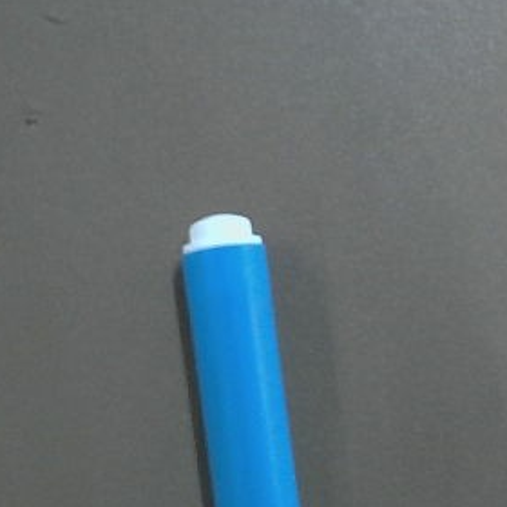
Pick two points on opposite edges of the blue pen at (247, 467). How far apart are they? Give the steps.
Physical span ≈ 1.5 cm
Edge pixels: (210, 473), (292, 462)
Span in the image = √((292 - 210)² + (473 - 462)²) = 83 px
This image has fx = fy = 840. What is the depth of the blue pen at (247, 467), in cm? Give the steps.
Distance from the camera = focal length × physical span / span in the image = 840 × 1.5 / 83 = 15.2 cm
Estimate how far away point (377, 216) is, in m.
0.165
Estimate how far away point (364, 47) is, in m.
0.166
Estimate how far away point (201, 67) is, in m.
0.166
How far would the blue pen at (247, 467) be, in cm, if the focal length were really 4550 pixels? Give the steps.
Distance from the camera = focal length × physical span / span in the image = 4550 × 1.5 / 83 = 82.2 cm
